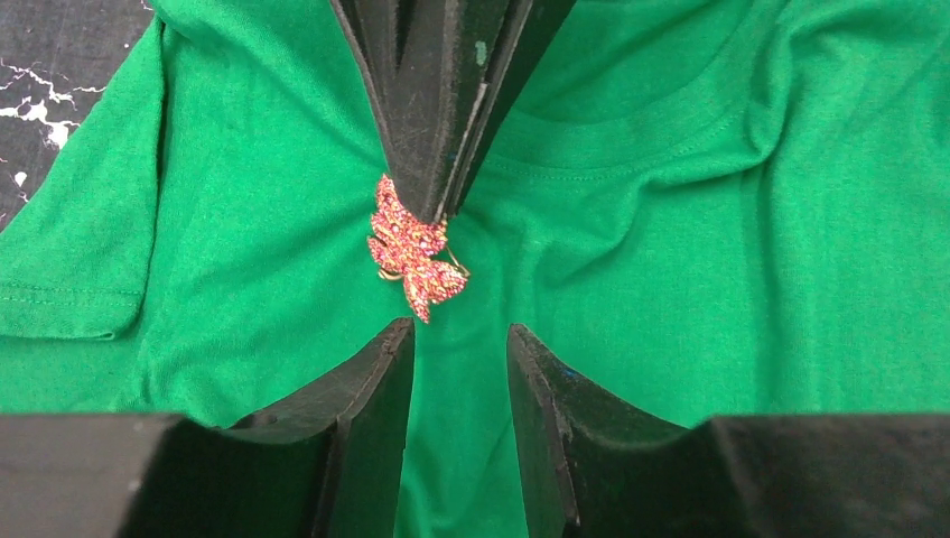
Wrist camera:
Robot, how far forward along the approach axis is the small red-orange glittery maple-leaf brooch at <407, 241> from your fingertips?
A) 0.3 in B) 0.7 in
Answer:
B) 0.7 in
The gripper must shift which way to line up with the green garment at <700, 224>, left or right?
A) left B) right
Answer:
B) right
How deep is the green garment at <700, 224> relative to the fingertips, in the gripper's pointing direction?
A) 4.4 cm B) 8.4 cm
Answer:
A) 4.4 cm
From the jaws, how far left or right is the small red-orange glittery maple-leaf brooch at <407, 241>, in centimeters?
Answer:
left: 1.5 cm
